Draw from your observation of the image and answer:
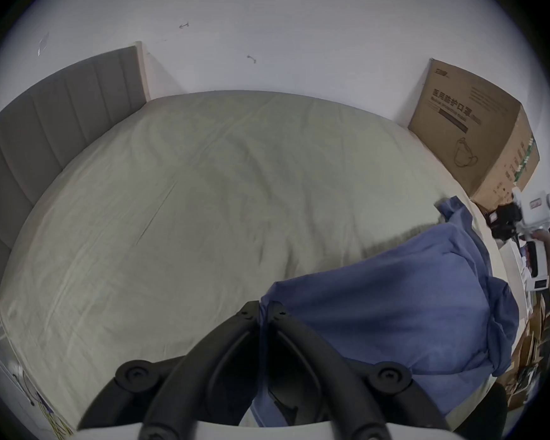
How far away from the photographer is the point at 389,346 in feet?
0.439

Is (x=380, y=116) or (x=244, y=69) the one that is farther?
(x=380, y=116)

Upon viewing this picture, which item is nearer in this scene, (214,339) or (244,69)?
(214,339)

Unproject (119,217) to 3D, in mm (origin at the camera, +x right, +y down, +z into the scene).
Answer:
(-235, -6, 204)

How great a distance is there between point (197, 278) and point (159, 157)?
10.91 inches

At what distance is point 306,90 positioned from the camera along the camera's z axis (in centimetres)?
73.4

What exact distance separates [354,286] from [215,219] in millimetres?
183

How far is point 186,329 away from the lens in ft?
0.449

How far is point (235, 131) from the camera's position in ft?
1.249

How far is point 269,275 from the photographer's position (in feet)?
0.598

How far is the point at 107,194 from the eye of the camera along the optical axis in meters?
0.228

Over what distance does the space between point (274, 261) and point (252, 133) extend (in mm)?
312

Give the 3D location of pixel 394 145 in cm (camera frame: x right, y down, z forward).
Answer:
(40.5, -25.4, 48.7)

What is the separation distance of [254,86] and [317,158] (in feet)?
2.275

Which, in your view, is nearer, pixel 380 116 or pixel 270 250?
pixel 270 250

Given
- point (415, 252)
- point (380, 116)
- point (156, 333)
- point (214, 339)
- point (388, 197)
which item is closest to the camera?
point (214, 339)

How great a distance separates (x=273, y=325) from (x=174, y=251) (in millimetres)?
162

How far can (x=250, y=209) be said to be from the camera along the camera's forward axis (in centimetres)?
23.5

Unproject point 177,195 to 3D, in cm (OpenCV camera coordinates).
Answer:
(-14.4, -3.7, 23.9)

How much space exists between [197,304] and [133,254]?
0.110 m

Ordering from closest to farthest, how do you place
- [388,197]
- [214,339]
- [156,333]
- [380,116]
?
[214,339] < [156,333] < [388,197] < [380,116]

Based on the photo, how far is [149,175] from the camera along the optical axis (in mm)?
265

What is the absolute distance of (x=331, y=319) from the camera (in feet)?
0.491
